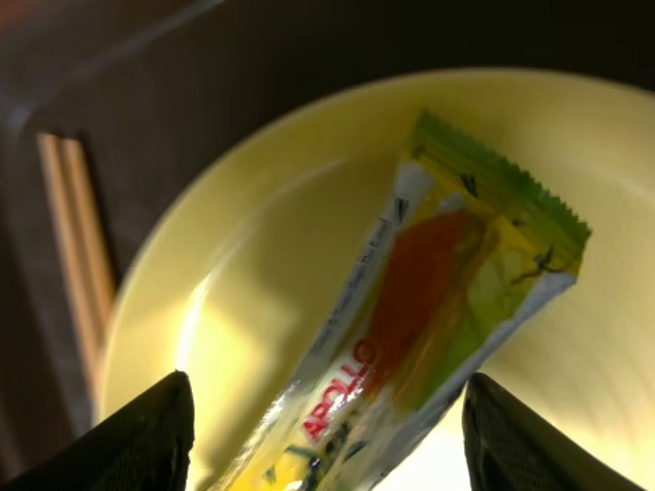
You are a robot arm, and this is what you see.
Side offset from my fingertips to the yellow plate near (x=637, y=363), in cm?

Right 7.7 cm

Suppose you drive the end effector forward by 3 cm. Would you still come up short of the yellow plate? (yes/no)

No

